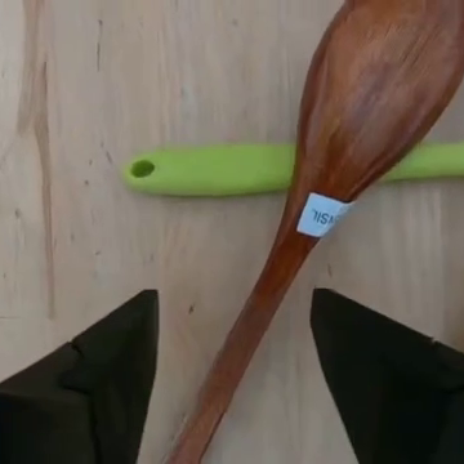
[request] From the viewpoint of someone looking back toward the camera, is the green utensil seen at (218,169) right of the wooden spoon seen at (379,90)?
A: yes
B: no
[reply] A
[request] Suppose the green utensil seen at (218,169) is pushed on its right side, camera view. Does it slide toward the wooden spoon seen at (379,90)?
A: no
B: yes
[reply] A
